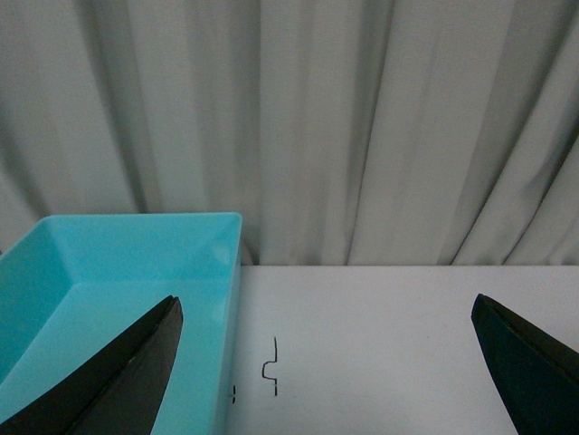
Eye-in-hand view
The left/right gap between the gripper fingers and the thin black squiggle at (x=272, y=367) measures 0.026 metres left.
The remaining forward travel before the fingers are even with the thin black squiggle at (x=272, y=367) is 0.178 metres.
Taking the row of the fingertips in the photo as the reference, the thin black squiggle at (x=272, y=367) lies below it.
